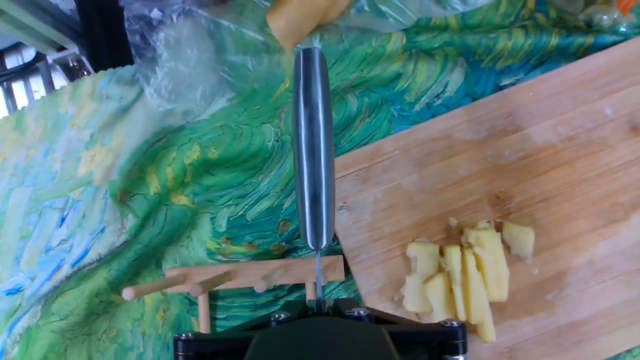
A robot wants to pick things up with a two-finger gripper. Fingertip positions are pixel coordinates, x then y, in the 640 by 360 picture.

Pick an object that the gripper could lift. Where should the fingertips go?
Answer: [[258, 309], [259, 248]]

